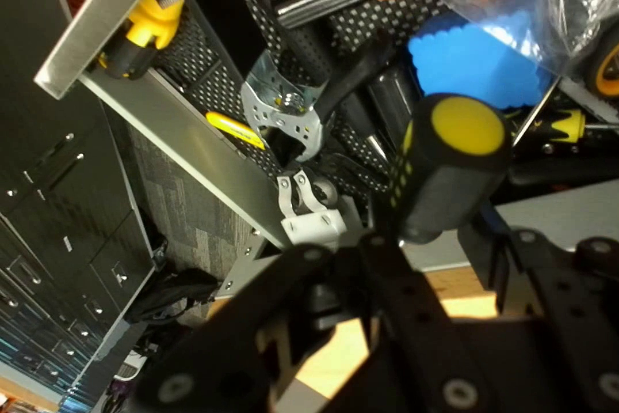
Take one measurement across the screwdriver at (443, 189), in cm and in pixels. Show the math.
Actual size: about 5.4 cm
Edges: (427, 242), (473, 98)
Apparent size = sqrt((473 - 427)^2 + (242 - 98)^2) = 151 px
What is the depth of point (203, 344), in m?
0.086
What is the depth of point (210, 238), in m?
2.209
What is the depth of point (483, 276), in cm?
14.5
